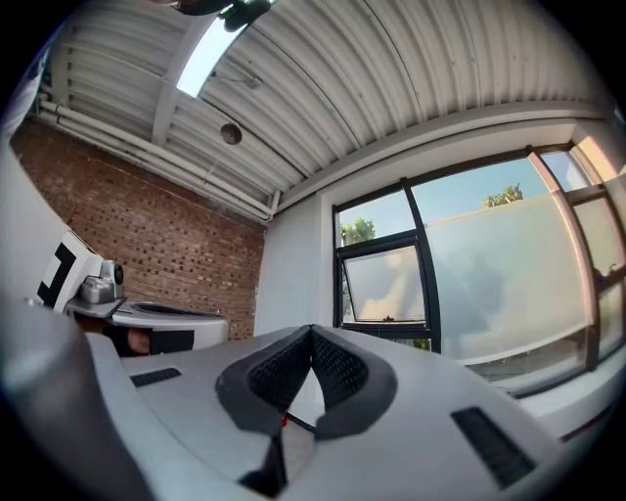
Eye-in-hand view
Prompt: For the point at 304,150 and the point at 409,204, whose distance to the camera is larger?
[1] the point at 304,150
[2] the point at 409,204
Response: 1

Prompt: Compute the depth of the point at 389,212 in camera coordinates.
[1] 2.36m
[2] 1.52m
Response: 2

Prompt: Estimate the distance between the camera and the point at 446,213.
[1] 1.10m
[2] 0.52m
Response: 1

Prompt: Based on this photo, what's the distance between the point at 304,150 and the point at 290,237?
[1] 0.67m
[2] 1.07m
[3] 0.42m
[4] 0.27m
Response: 2

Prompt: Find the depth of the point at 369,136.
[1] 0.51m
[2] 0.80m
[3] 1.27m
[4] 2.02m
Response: 3

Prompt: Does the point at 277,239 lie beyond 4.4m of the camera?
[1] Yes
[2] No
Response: 2

